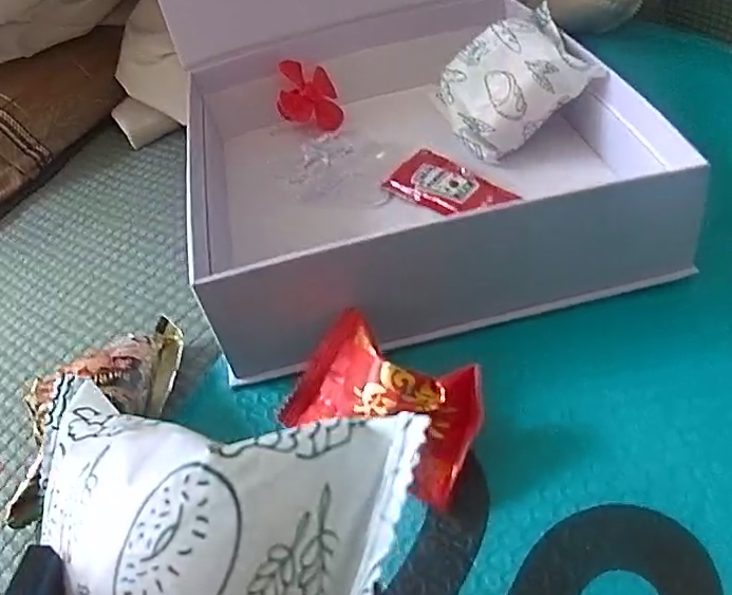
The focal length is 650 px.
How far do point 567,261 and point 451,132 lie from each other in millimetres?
149

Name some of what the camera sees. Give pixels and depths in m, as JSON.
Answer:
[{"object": "white doughnut-patterned pouch", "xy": [226, 590], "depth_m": 0.087}, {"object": "teal mat", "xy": [670, 504], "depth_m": 0.213}, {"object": "open white box", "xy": [449, 229], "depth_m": 0.239}]

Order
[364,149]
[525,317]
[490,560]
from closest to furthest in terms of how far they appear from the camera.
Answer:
[490,560] < [525,317] < [364,149]

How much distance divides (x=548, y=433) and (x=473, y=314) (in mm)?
58

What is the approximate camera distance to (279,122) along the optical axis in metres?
0.42

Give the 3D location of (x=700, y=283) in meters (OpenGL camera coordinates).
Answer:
(0.162, 0.012, -0.281)

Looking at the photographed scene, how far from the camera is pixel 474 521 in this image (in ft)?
0.72

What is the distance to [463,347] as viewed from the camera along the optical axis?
0.892 ft

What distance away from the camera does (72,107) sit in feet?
1.45

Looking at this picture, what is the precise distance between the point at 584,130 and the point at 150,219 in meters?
0.26

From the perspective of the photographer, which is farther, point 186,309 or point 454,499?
point 186,309

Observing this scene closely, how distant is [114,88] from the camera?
465 millimetres

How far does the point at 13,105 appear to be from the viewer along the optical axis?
16.29 inches

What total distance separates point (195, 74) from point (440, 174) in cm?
17.3

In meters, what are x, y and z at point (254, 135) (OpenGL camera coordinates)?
(-0.069, 0.107, -0.414)

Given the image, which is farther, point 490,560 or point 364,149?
point 364,149

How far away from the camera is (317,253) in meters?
0.23

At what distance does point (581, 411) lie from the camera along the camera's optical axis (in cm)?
24.4
